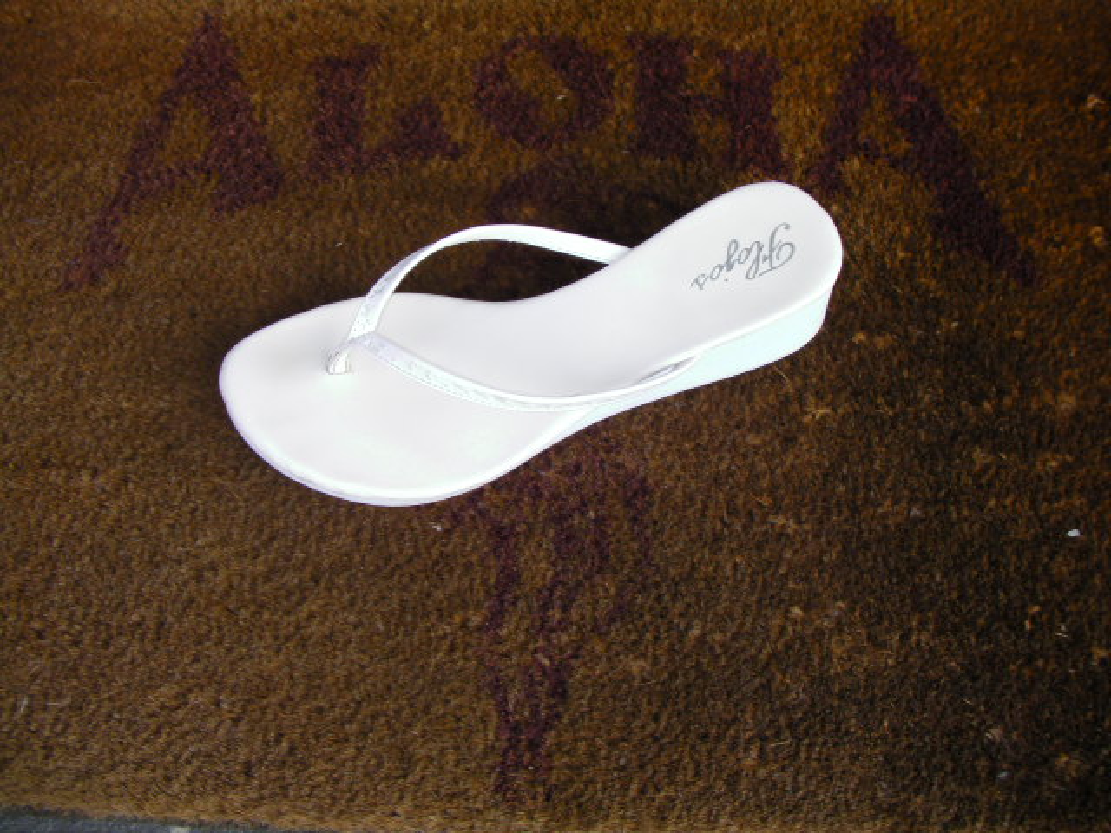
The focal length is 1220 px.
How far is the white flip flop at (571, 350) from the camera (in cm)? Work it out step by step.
Edge pixels: (253, 450), (824, 209)
Physical span ≈ 24.2 cm
Span in the image = √((824 − 253)² + (450 − 209)²) = 620 px
Distance = focal length × physical span ÷ span in the image = 1220 × 24.2 ÷ 620 = 47.6 cm
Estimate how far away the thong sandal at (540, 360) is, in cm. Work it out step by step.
Edge pixels: (250, 450), (821, 208)
Physical span ≈ 24.2 cm
Span in the image = √((821 − 250)² + (450 − 208)²) = 620 px
Distance = focal length × physical span ÷ span in the image = 1220 × 24.2 ÷ 620 = 47.6 cm
